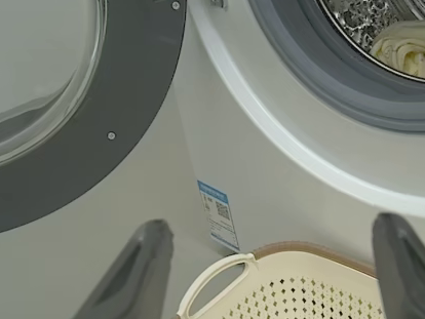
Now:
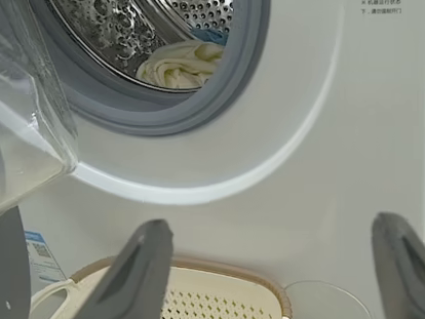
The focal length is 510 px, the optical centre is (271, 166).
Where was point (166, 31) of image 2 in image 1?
[399, 4]
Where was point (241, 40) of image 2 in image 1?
out of view
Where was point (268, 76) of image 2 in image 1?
out of view
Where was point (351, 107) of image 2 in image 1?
out of view
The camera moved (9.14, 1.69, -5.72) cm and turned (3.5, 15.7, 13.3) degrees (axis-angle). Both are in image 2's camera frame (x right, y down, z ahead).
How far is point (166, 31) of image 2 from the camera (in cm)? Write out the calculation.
In image 1: (399, 4)
Lens distortion: small
Corrected for the turn = (399, 4) rotated by (-3.5, -15.7, -13.3) degrees = (222, 32)
Shift in x = 222 - 166 = 56 px
Pixels from centre = 222 - 271 = -49 px
Depth = (focal length × move right - pixels from centre × move ahead) / shift = (510 × 9.14 - (-49) × (-5.72)) / 56 = (4661.4 - 280.28) / 56 = 4381.12 / 56 = 78.2 cm
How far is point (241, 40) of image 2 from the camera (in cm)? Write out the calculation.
In image 1: out of view, so can't triangulate
Depth ≈ 42.4 cm
